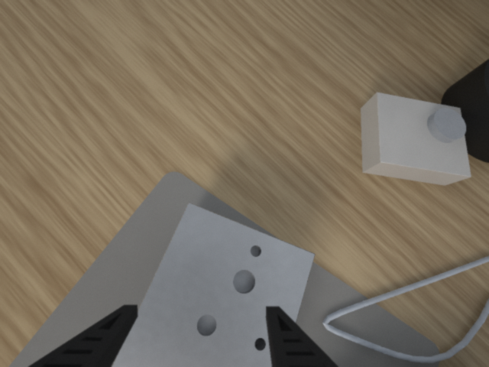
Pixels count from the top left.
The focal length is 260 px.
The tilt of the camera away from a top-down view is 18 degrees.
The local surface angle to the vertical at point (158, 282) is 90 degrees.
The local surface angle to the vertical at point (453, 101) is 0 degrees.
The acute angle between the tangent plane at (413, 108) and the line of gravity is 90 degrees.
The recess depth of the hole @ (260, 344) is 1.3 cm.
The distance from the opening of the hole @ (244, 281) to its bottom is 0.8 cm.
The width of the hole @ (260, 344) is 0.7 cm.
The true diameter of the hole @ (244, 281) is 1.4 cm.
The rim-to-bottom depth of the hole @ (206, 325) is 0.5 cm.
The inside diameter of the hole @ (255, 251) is 0.7 cm.
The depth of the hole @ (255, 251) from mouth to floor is 0.9 cm.
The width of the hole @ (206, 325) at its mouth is 1.1 cm.
